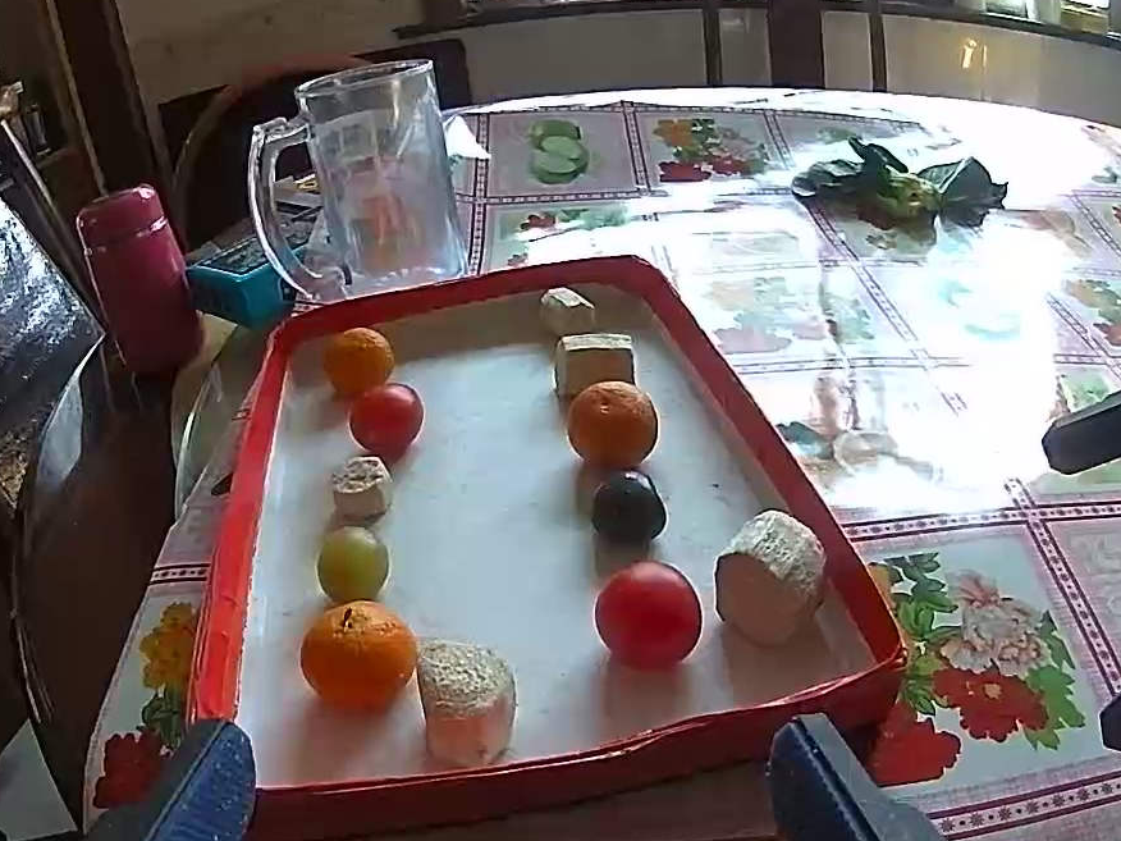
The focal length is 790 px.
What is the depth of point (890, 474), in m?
0.296
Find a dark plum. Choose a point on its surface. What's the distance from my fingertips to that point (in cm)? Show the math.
Where the fingertips would meet: pixel (507, 719), depth ~ 13.1 cm
Dark plum: pixel (627, 508), depth ~ 27.2 cm
Ahead = object depth - fingertip depth = 27.2 - 13.1 = 14.1 cm
Right of the fingertips ~ 4.2 cm
Down from the fingertips ~ -3.7 cm
Total distance = sqrt(ahead**2 + right**2 + down**2) = sqrt(14.1**2 + 4.2**2 + (-3.7)**2) = 15.2 cm
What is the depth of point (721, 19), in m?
1.387
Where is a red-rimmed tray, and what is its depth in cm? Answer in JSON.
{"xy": [550, 777], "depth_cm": 18.8}
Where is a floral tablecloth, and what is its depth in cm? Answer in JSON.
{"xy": [998, 393], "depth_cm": 32.8}
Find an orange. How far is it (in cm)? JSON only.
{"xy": [611, 421], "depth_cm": 30.1}
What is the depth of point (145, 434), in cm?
46.9
